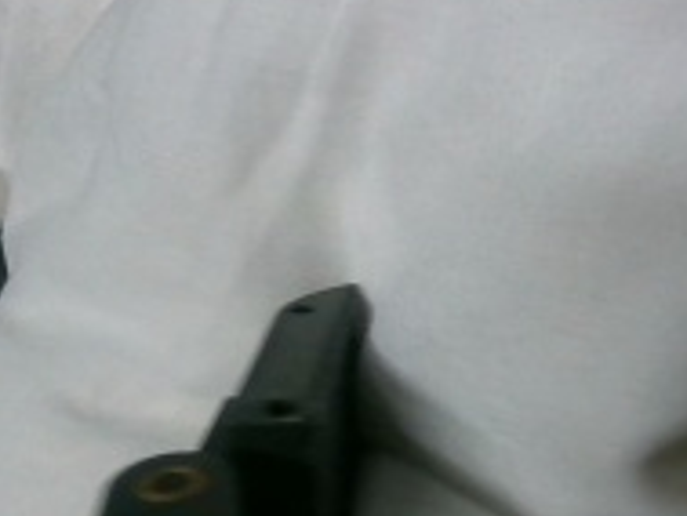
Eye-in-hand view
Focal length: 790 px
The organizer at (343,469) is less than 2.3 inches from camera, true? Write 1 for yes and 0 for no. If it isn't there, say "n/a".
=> n/a
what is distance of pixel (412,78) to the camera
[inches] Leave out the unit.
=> 3.8
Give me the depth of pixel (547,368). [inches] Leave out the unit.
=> 3.0
